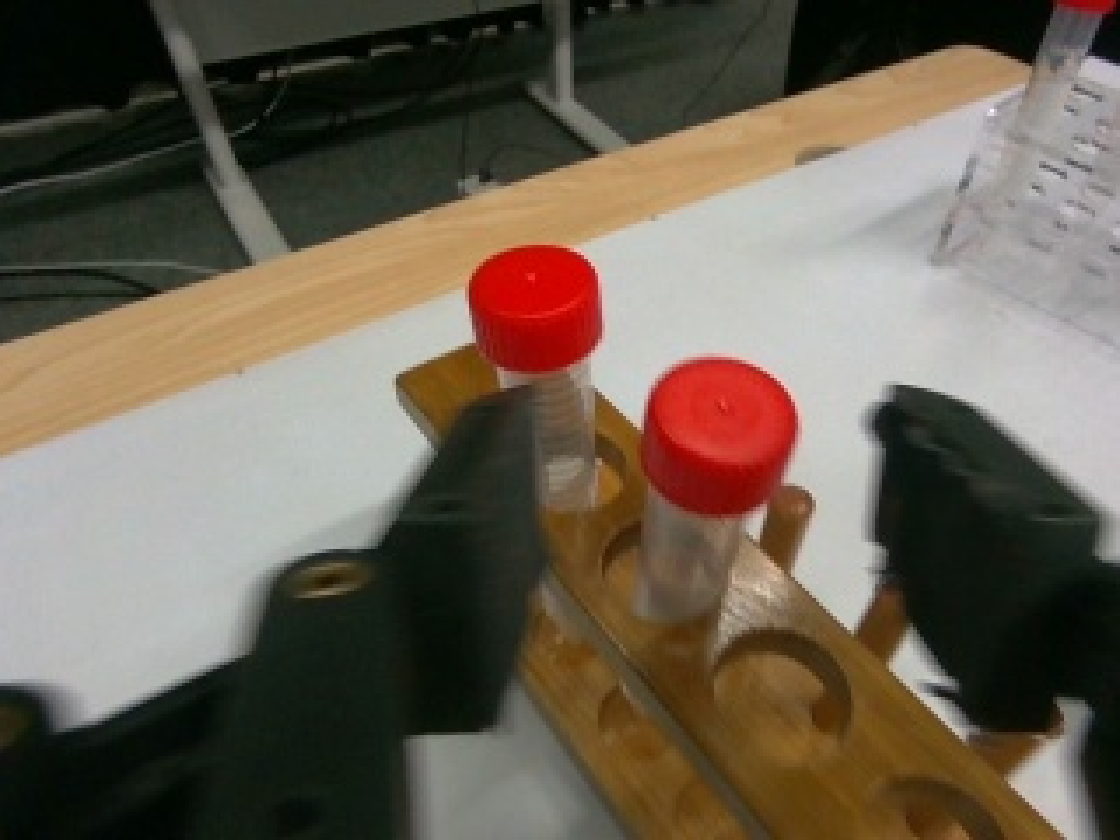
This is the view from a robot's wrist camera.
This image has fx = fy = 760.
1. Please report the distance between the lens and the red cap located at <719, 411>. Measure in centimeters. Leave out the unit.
10.0
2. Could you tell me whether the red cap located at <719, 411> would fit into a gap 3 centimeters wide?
Yes.
